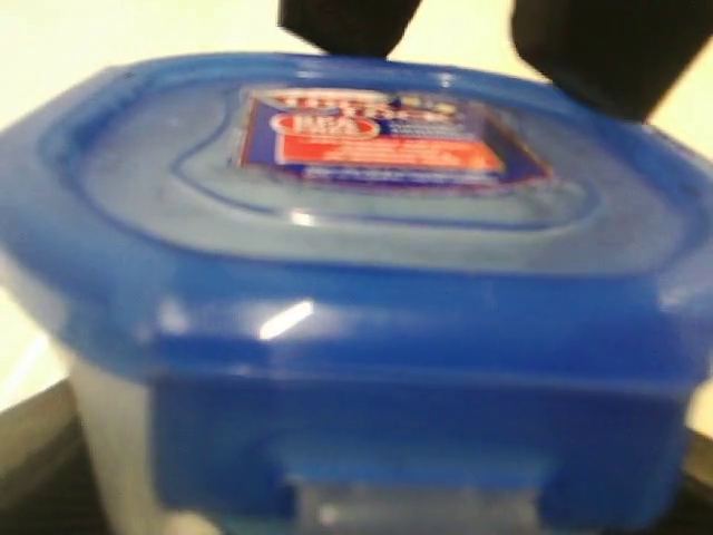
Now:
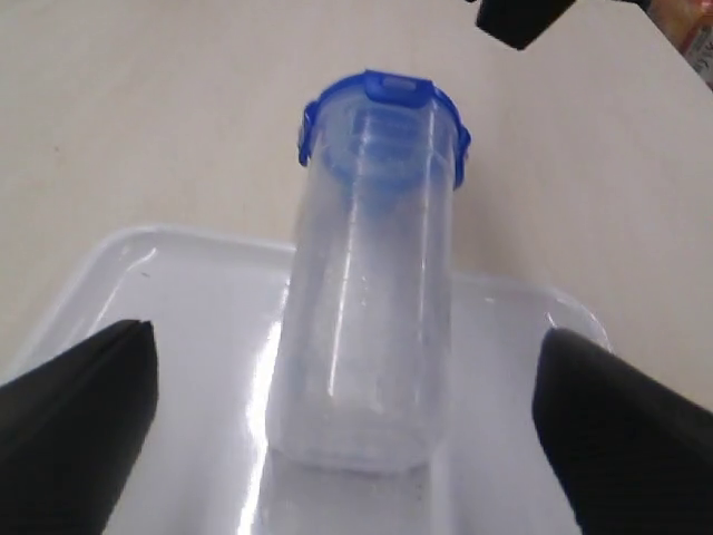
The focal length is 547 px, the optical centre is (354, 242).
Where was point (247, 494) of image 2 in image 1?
out of view
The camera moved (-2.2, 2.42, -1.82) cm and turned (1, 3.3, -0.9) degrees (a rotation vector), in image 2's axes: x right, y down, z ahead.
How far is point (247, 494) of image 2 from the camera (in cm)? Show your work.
Match in image 1: out of view, so can't triangulate
Depth ≈ 20.4 cm
